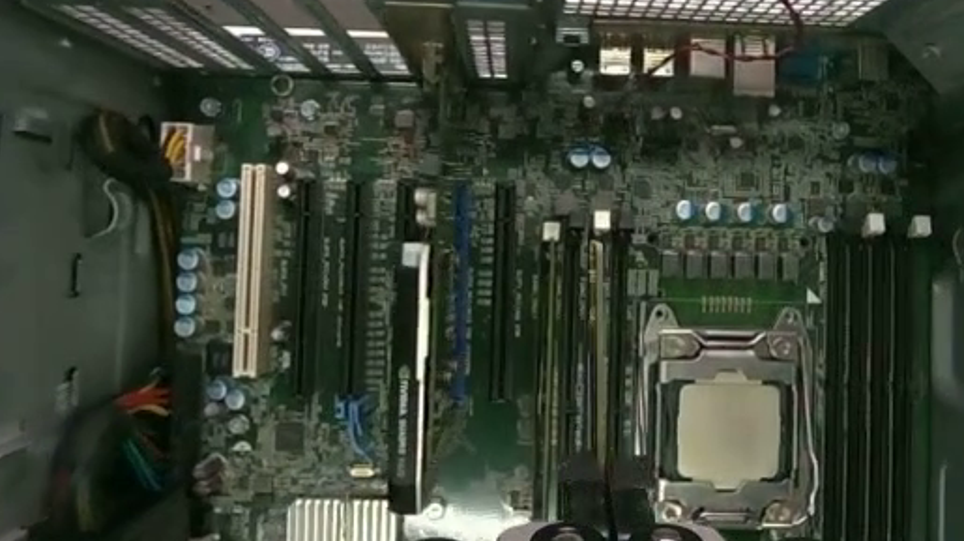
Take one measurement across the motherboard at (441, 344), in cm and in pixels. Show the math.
Actual span ≈ 27.0 cm
Opposite edges: (202, 358), (847, 321)
Apparent span = √((847 - 202)² + (358 - 321)²) = 646 px
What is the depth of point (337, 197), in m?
0.312
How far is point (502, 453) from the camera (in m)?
0.311
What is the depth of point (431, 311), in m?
0.243
